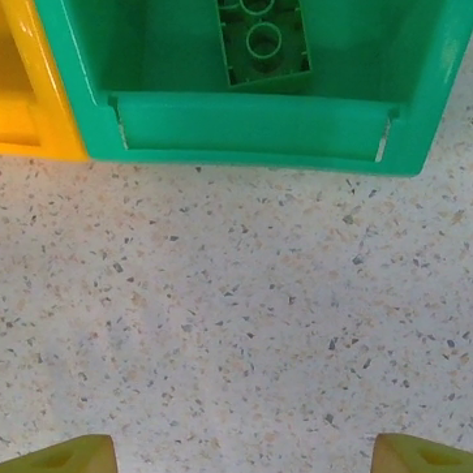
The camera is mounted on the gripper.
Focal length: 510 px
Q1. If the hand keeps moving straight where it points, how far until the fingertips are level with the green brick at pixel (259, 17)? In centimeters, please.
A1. 14.0

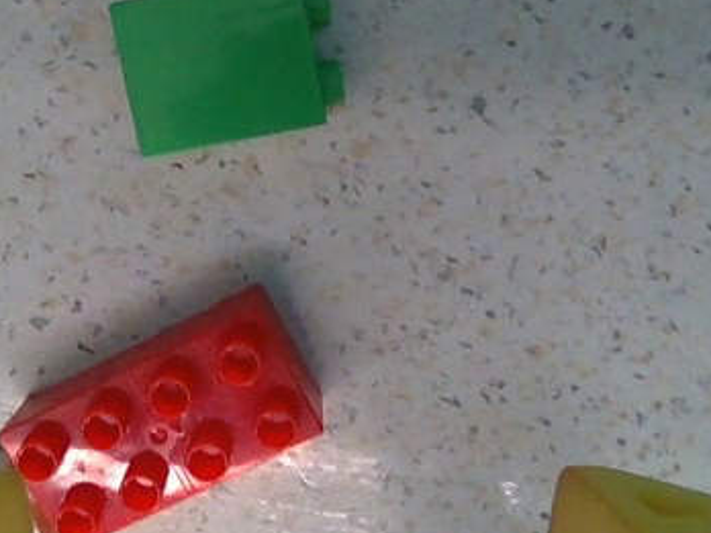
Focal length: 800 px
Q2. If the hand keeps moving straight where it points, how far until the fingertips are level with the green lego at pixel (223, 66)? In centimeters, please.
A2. 8.6

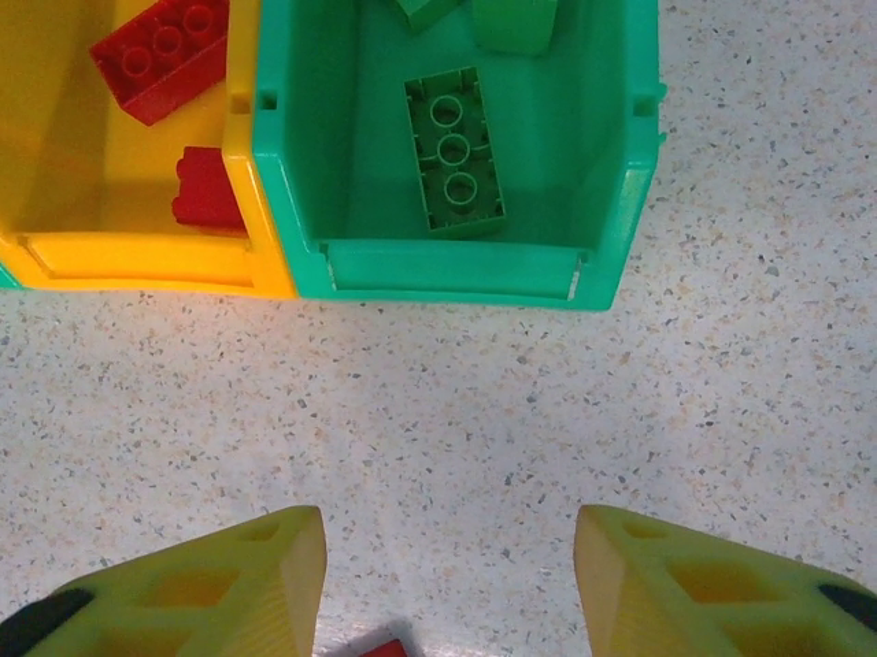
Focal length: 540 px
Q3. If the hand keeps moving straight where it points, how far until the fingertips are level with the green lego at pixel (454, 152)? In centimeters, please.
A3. 16.2

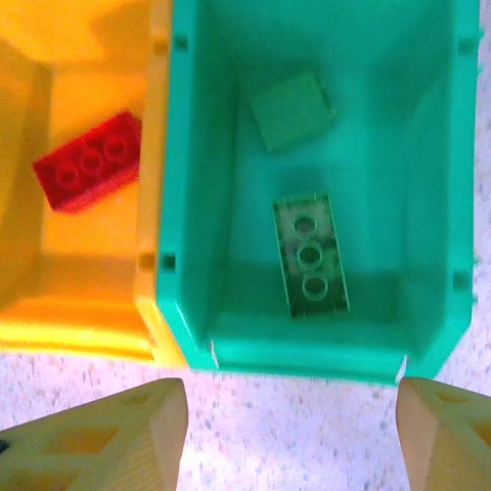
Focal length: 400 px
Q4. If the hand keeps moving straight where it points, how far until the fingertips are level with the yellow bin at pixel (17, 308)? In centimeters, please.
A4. 11.2

